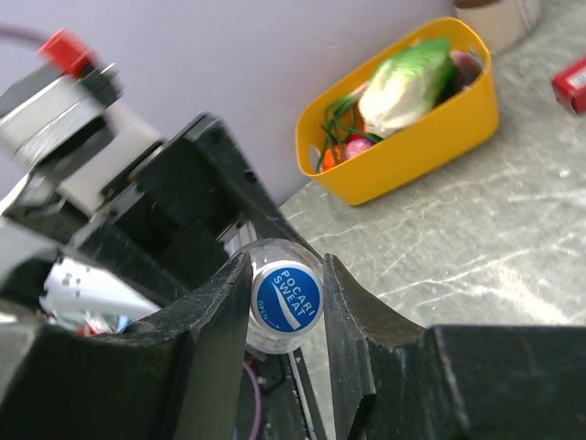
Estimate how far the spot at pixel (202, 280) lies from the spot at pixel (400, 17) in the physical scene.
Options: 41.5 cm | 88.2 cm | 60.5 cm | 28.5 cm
60.5 cm
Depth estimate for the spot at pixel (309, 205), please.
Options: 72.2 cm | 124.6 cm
72.2 cm
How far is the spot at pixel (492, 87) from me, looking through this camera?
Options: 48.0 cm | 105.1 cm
48.0 cm
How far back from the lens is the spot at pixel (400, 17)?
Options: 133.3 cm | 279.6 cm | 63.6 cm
63.6 cm
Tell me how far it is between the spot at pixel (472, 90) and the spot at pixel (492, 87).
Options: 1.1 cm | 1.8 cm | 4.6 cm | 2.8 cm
4.6 cm
